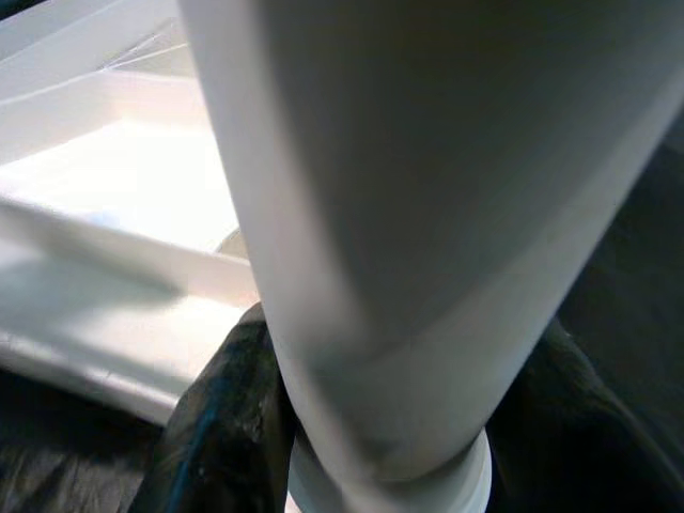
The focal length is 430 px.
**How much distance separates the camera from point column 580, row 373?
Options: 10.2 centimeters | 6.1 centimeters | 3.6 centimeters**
6.1 centimeters

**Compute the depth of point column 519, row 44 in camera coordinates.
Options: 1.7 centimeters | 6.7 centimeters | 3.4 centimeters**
3.4 centimeters

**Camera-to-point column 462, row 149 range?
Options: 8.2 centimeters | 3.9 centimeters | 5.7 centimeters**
3.9 centimeters

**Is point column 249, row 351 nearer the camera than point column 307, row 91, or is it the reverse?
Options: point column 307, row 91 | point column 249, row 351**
point column 307, row 91

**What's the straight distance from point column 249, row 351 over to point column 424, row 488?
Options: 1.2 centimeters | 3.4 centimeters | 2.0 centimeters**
3.4 centimeters

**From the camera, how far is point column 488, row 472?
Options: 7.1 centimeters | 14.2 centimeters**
7.1 centimeters

